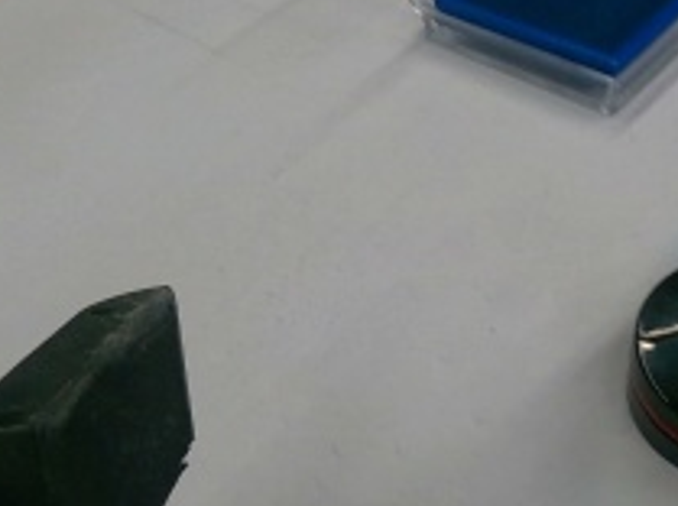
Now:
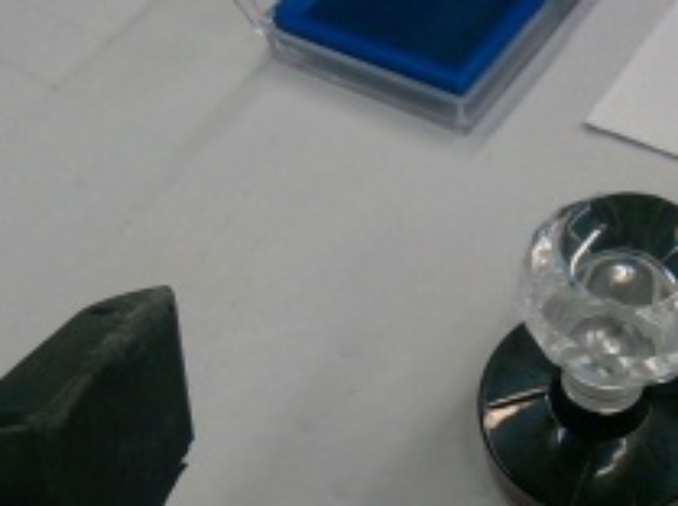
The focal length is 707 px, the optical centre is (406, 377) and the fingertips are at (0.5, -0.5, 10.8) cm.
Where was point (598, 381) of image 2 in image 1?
out of view
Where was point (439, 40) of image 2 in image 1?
[594, 27]
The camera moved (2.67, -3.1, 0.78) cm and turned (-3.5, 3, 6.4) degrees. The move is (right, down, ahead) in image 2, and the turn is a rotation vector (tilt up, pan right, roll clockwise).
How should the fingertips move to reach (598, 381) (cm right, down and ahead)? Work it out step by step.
Same point in image 1: out of view, so can't triangulate
Depth by eye ≈ 11.5 cm
Right of the camera = (x − centre x) × depth ÷ focal length = (598 − 406) × 11.5 ÷ 707 = 3.1 cm
Down from the camera = (y − centre y) × depth ÷ focal length = (381 − 377) × 11.5 ÷ 707 = 0.1 cm
From the fingertips = (right, down, depth) − fingertips = (3.1, 0.1, 11.5) − (0.5, -0.5, 10.8) = (2.6, 0.6, 0.7) cm
Between the fingers? maybe
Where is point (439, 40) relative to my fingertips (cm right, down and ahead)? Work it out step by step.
Same point in image 1: (594, 27)
Lens distortion: small
Without the rotation = (594, 27) rotated by (3.5, -3, -6.4) degrees = (517, -42)
Disparity in y = -42 − 40 = -82 px
Pixels from centre = -42 − 377 = -419 px
Depth = (focal length × move down − pixels from centre × move ahead) ÷ disparity = (707 × (-3.1) − (-419) × 0.78) ÷ (-82) = (-2191.7 − (-326.82)) ÷ (-82) = -1864.88 ÷ (-82) = 22.7 cm
Right of the camera = (x − centre x) × depth ÷ focal length = (439 − 406) × 22.7 ÷ 707 = 1.1 cm
Down from the camera = (y − centre y) × depth ÷ focal length = (40 − 377) × 22.7 ÷ 707 = -10.8 cm
From the fingertips = (right, down, depth) − fingertips = (1.1, -10.8, 22.7) − (0.5, -0.5, 10.8) = (0.6, -10.3, 11.9) cm
Between the fingers? no
